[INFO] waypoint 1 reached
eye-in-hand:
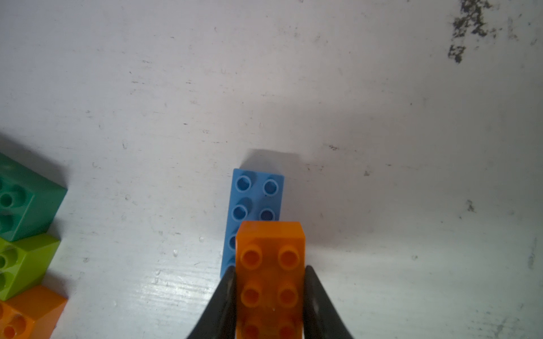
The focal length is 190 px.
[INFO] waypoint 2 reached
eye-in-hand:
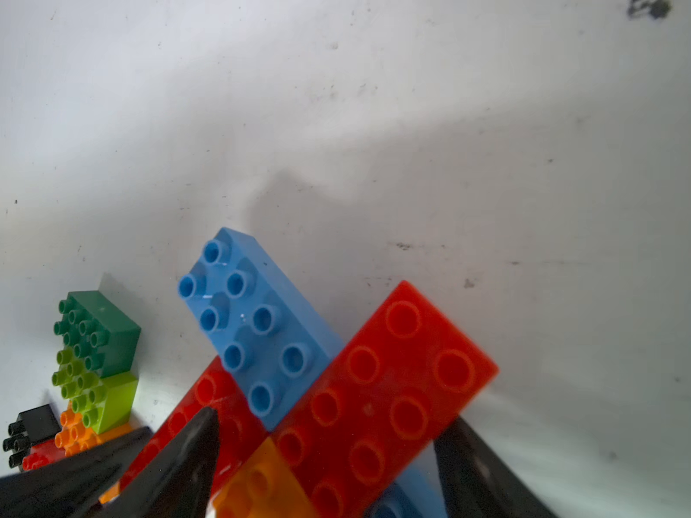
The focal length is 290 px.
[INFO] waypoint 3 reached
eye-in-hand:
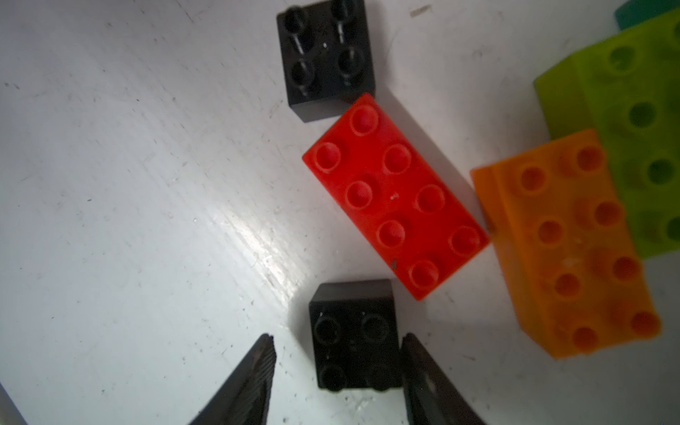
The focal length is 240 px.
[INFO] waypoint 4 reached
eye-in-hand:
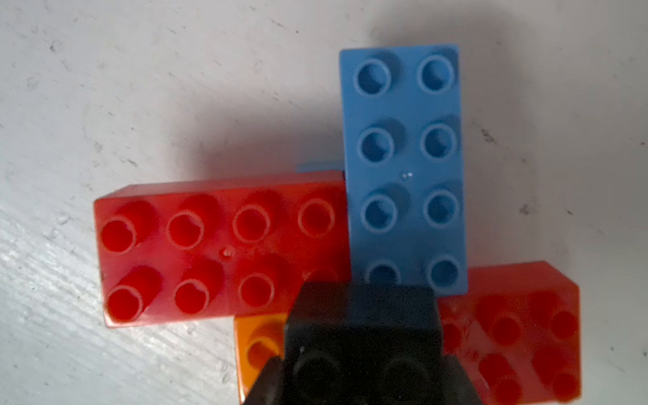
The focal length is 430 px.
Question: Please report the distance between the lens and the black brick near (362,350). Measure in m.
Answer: Depth: 0.089 meters.

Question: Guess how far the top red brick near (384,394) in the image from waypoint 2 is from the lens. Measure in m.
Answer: Estimated at 0.083 meters.

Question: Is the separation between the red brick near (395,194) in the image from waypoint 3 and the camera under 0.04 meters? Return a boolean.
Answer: False

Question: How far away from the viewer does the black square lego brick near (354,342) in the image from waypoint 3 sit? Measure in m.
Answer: That's 0.090 meters.

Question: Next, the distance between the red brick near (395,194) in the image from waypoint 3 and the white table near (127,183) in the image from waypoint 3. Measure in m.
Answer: Close to 0.129 meters.

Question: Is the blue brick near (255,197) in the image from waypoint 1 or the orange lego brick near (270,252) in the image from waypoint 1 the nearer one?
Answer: The orange lego brick is in front.

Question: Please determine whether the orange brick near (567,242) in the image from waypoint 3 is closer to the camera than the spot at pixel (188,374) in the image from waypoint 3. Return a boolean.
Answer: True

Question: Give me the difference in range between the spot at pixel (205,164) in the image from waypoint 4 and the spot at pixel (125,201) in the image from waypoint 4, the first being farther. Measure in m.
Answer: Depth difference is 0.031 meters.

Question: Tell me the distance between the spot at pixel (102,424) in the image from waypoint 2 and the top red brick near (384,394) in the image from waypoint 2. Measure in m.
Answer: I get 0.208 meters.

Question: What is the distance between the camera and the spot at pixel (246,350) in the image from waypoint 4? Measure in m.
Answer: Close to 0.123 meters.

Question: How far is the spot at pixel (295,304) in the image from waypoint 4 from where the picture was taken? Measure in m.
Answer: It's about 0.100 meters away.

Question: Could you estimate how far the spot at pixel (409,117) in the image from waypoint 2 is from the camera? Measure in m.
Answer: Looks like 0.129 meters.

